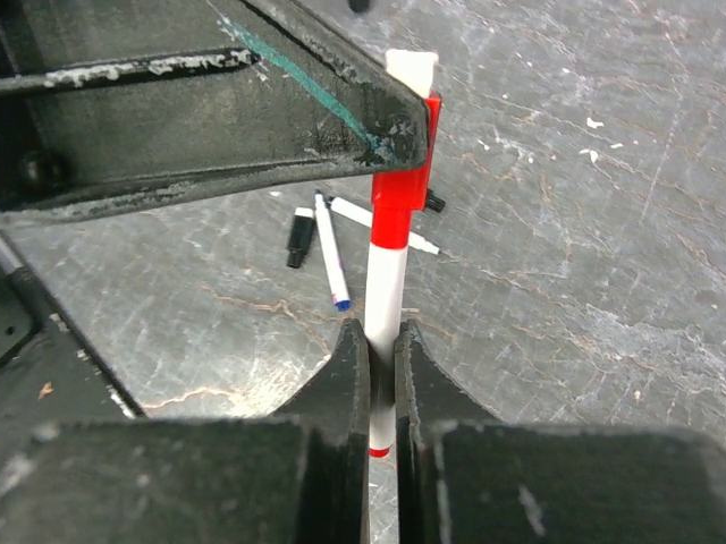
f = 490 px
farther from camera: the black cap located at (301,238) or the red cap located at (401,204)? the black cap
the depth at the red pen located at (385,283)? 0.113 m
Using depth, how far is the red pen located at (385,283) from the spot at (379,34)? 0.318 m
